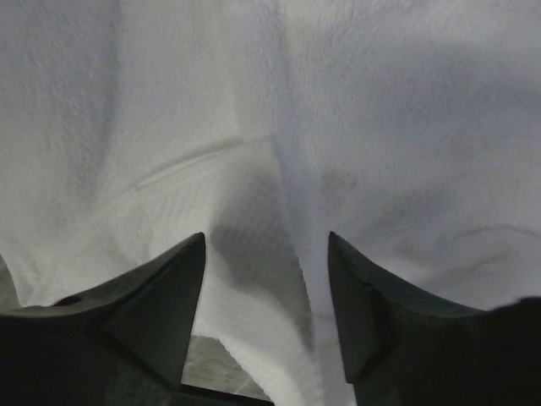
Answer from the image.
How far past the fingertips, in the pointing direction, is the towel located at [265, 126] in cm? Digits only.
5.0
